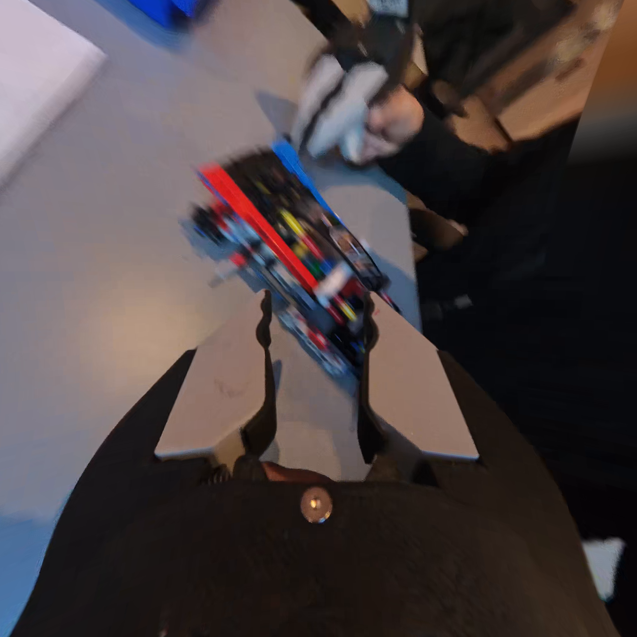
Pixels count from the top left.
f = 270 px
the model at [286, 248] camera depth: 186 millimeters
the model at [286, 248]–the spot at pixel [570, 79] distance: 5774 millimeters
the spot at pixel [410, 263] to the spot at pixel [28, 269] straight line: 384 millimeters
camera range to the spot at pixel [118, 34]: 213 millimeters
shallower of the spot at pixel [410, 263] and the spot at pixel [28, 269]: the spot at pixel [28, 269]
